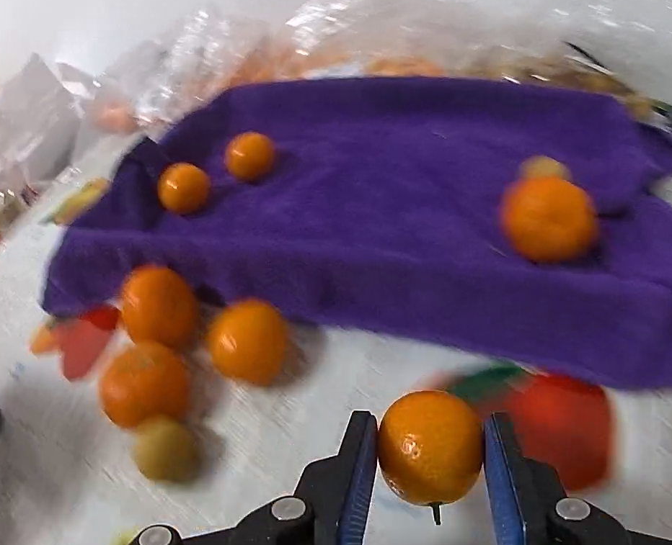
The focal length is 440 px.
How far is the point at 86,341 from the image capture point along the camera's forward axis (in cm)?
22.8

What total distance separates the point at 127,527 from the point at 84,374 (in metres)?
0.095

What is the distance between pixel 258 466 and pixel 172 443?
3.4 centimetres

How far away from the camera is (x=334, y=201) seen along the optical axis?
261 millimetres

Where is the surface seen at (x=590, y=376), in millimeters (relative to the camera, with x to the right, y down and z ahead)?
(97, 40, 148)

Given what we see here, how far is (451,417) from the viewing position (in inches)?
4.02

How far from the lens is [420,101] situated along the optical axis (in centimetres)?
31.7

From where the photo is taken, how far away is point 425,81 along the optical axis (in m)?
0.311

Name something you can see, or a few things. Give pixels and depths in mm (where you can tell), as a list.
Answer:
- larger orange (549, 218): 176 mm
- small yellowish fruit (542, 168)
- purple towel (407, 227): 232 mm

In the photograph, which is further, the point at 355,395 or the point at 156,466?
the point at 355,395

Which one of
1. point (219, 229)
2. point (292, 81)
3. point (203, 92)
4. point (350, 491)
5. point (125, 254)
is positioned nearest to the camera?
point (350, 491)

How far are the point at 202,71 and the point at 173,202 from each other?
206 millimetres

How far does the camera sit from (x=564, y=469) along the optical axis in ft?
0.421

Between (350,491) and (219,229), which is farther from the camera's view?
(219,229)

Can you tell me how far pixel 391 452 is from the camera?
10.4cm

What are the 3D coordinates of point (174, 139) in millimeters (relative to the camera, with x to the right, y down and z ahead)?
(-129, -104, 321)

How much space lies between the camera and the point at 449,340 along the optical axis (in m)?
0.175

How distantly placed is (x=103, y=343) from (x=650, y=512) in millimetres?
269
